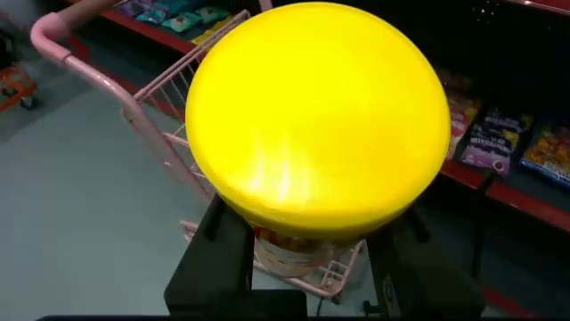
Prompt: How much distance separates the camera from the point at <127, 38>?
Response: About 1.777 m

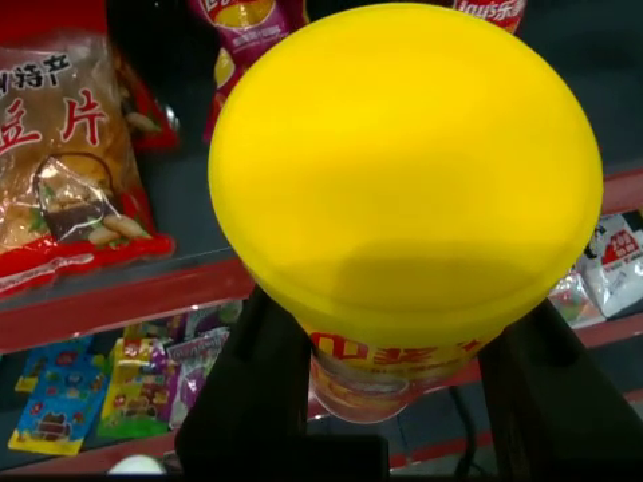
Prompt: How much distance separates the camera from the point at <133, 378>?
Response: About 0.758 m

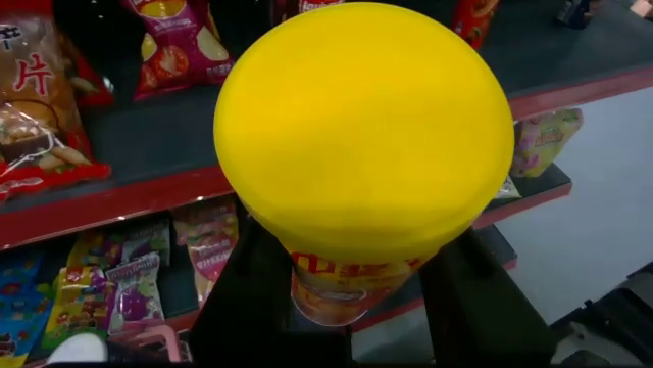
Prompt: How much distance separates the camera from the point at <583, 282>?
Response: About 1.391 m

